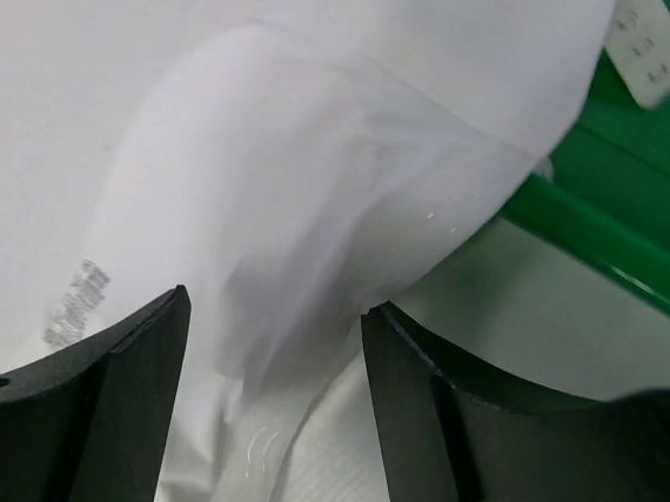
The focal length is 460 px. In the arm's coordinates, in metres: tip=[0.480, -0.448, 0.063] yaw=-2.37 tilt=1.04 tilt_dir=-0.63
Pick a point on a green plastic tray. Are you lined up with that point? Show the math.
Green plastic tray: pixel (618, 141)
Going straight down, the gripper lands at: (277, 300)
Error right in the picture: about 0.113 m
Error up in the picture: about 0.056 m
Picture right, in the arm's axes = (cos(yaw), sin(yaw)) = (cos(-2.37), sin(-2.37)) = (-0.717, -0.697)
Picture up, in the arm's axes = (-sin(yaw), cos(yaw)) = (0.697, -0.717)
Move = error right * picture right + error up * picture up = 0.113 * (-0.717, -0.697) + 0.056 * (0.697, -0.717) = (-0.042, -0.119) m
New position = tip + move = (0.480, -0.448) + (-0.042, -0.119) = (0.438, -0.567) m
Length of the move = sqrt((-0.042)^2 + (-0.119)^2) = 0.126 m
Lined up (within 0.02 m)? 0.126 >= 0.02, so no
